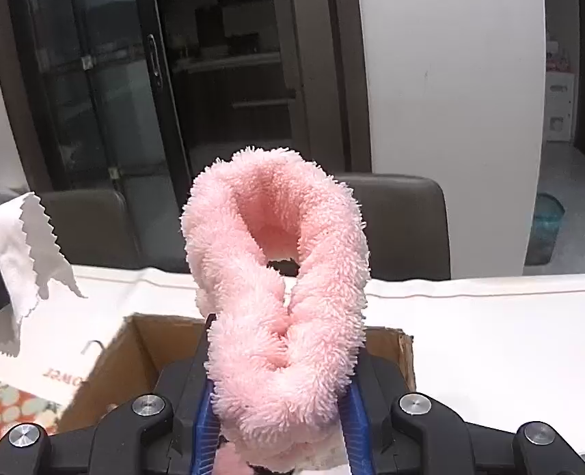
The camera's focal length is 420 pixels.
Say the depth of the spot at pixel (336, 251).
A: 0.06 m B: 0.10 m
B
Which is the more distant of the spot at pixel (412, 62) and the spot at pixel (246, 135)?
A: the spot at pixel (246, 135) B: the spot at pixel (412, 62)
A
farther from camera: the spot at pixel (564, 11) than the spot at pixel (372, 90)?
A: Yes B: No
A
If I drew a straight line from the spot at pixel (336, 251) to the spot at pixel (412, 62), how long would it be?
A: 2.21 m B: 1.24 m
B
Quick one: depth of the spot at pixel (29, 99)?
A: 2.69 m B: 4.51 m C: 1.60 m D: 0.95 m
C
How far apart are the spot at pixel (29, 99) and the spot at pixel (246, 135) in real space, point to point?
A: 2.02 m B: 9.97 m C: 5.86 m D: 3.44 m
A
